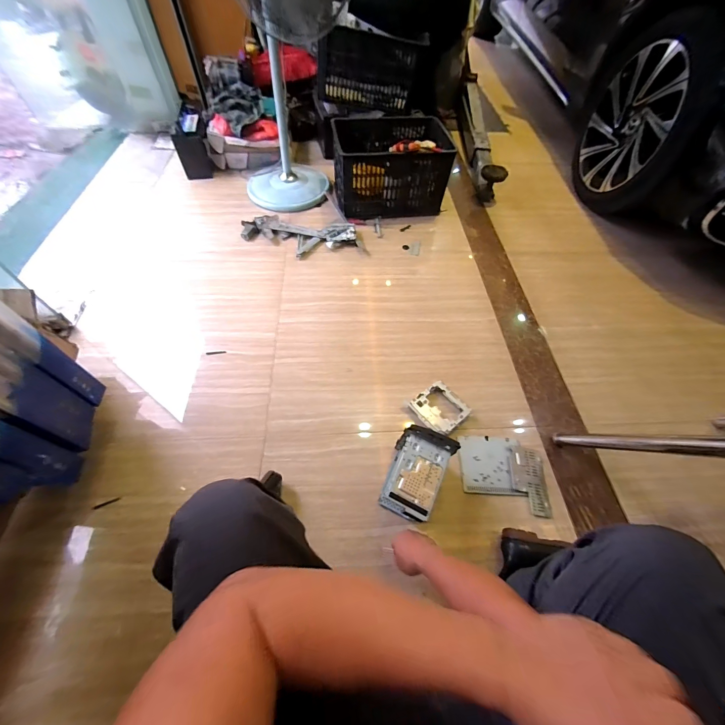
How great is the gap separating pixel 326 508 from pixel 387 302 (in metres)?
0.710

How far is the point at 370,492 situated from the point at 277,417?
13.75 inches

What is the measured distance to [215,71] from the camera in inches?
67.43

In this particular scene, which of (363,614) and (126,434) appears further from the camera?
(126,434)

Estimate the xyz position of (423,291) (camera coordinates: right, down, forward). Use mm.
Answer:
(240, -275, 1240)

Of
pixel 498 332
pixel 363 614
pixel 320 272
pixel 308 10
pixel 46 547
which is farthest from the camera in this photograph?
pixel 308 10

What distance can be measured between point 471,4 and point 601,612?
2.312 m

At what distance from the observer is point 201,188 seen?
166.0 centimetres

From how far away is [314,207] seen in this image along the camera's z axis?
151.9 centimetres

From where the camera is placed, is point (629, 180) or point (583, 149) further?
point (583, 149)

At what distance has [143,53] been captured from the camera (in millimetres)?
1916

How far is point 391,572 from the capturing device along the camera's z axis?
734 mm

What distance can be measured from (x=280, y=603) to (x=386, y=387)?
0.755m

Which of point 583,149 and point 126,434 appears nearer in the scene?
point 126,434

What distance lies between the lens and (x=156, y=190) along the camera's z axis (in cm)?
162.8

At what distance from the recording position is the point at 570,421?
1001 mm

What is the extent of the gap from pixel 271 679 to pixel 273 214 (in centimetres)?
157.6

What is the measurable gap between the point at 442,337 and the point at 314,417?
54.9 cm

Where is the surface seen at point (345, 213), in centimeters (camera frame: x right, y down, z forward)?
(-8.1, -69.0, 146.8)

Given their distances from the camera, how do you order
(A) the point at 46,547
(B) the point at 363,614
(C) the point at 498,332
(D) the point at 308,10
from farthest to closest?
(D) the point at 308,10 → (C) the point at 498,332 → (A) the point at 46,547 → (B) the point at 363,614

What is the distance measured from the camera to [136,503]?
83.2cm

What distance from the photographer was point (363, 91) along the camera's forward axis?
5.174 ft

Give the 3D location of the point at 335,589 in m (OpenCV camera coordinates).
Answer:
(-0.024, 0.201, 0.281)
